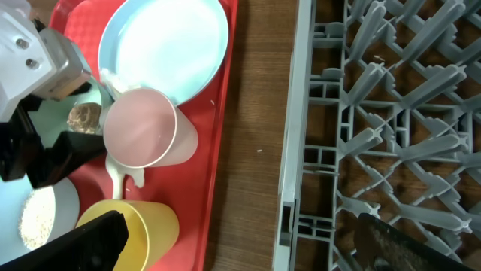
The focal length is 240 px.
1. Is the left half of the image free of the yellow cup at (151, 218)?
no
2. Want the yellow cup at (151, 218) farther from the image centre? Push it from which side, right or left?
right
